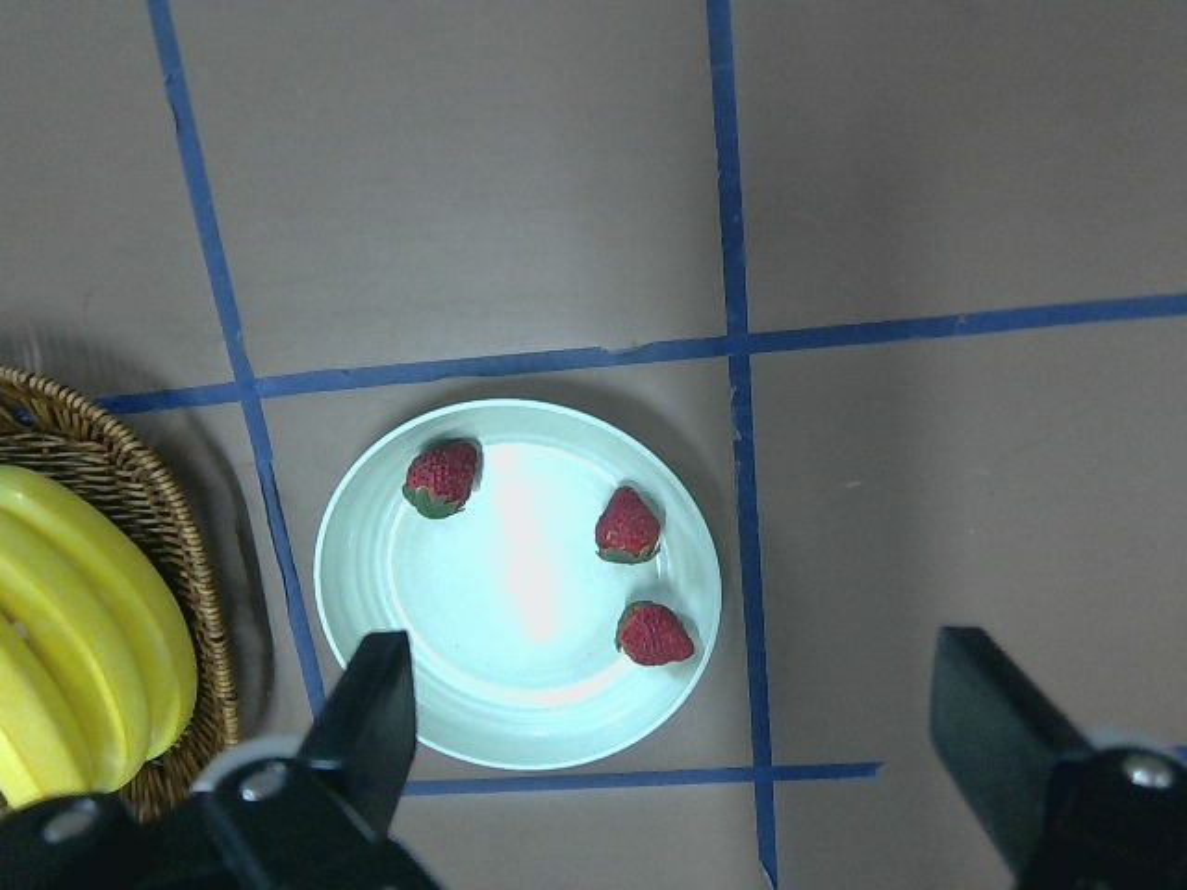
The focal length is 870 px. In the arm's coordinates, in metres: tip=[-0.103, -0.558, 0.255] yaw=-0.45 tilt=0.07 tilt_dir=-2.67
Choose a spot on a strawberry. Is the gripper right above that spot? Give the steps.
Strawberry: pixel (653, 638)
Spot straight below the gripper: (667, 382)
Error right in the image ~ -0.007 m
Error up in the image ~ -0.118 m
Image right, in the arm's axes = (cos(yaw), sin(yaw)) = (cos(-0.45), sin(-0.45)) = (0.900, -0.435)
Image up, in the arm's axes = (-sin(yaw), cos(yaw)) = (0.435, 0.900)
Move = error right * image right + error up * image up = -0.007 * (0.900, -0.435) + (-0.118) * (0.435, 0.900) = (-0.058, -0.103) m
Goal = tip + move = (-0.103, -0.558) + (-0.058, -0.103) = (-0.161, -0.661) m
Distance to move = sqrt((-0.058)**2 + (-0.103)**2) = 0.118 m
Lined up (within 0.02 m)? 0.118 >= 0.02, so no
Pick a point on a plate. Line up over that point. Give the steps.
Plate: pixel (501, 592)
Spot straight below the gripper: (667, 382)
Error right in the image ~ -0.084 m
Error up in the image ~ -0.107 m
Image right, in the arm's axes = (cos(yaw), sin(yaw)) = (cos(-0.45), sin(-0.45)) = (0.900, -0.435)
Image up, in the arm's axes = (-sin(yaw), cos(yaw)) = (0.435, 0.900)
Move = error right * image right + error up * image up = -0.084 * (0.900, -0.435) + (-0.107) * (0.435, 0.900) = (-0.122, -0.060) m
Goal = tip + move = (-0.103, -0.558) + (-0.122, -0.060) = (-0.225, -0.618) m
Distance to move = sqrt((-0.122)**2 + (-0.060)**2) = 0.136 m
Lined up to begin with (within 0.02 m)? 0.136 >= 0.02, so no
